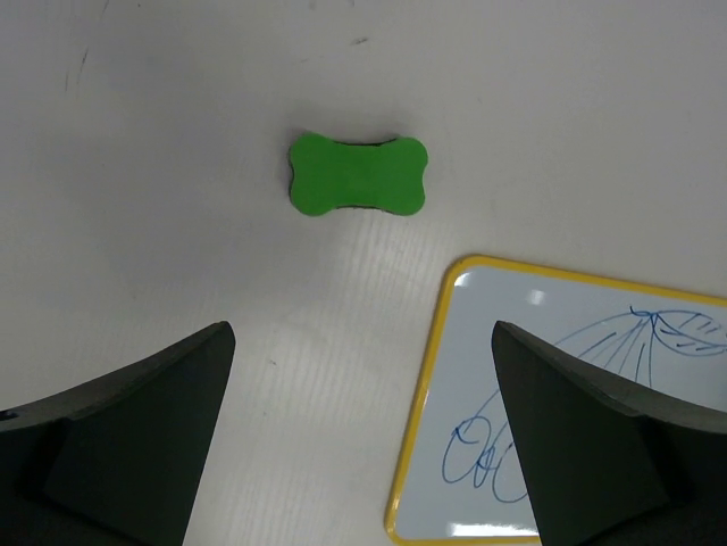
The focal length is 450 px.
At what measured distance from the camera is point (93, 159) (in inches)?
8.45

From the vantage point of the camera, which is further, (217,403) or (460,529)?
(460,529)

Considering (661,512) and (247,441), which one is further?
(247,441)

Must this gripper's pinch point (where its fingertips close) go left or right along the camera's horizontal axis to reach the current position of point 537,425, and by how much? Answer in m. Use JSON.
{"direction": "right", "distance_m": 0.045}

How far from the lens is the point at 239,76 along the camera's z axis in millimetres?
221

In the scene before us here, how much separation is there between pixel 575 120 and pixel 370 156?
13.7cm

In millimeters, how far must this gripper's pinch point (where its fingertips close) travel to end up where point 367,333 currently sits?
121

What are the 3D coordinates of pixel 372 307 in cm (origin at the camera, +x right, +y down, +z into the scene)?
(0.4, 1.6, 26.6)

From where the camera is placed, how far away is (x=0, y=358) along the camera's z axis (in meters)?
0.23

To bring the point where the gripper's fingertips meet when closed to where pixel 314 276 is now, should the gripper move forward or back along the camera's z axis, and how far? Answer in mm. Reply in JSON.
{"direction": "forward", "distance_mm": 104}

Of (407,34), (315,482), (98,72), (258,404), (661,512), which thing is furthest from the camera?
(315,482)

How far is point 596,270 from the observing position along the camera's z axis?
0.981ft

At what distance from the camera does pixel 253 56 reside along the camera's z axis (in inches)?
8.69

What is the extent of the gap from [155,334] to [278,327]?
0.07 metres

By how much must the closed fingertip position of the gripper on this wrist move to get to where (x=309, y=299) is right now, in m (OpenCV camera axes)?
(-0.031, -0.006, 0.106)

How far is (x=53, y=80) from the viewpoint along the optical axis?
204mm

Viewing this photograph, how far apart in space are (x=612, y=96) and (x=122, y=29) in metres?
0.28

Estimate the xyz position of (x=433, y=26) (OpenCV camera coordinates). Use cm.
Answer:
(3.6, -13.6, 23.8)

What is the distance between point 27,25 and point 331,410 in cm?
24.6

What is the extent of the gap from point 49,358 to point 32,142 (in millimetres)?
108

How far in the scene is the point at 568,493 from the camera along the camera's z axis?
9.5 cm

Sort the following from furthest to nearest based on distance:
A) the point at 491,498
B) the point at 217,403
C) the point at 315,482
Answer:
1. the point at 491,498
2. the point at 315,482
3. the point at 217,403

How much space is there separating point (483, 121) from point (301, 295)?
5.70 inches

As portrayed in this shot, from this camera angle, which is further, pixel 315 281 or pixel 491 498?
pixel 491 498

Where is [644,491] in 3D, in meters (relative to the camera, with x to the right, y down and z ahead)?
(0.043, 0.033, 0.069)

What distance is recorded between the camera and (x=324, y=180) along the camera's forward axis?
0.747 feet

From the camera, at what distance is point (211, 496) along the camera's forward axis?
270 mm
